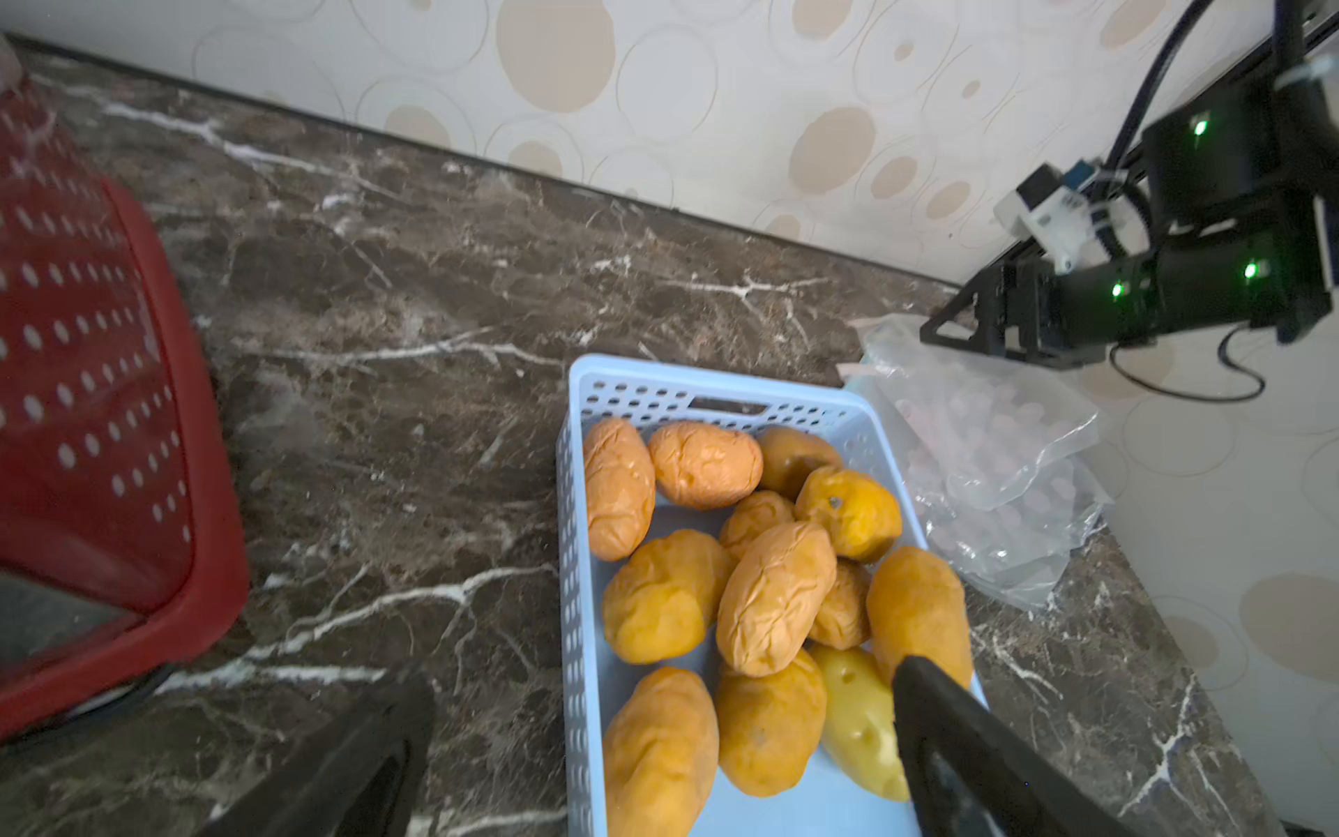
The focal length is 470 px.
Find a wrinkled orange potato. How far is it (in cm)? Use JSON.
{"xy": [708, 460], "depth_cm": 32.3}
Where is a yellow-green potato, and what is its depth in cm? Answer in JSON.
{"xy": [858, 725], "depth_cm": 29.4}
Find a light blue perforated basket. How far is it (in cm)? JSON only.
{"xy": [653, 393], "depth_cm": 31.7}
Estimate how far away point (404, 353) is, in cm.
33.1
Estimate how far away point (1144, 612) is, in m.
0.558
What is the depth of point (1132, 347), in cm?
32.3
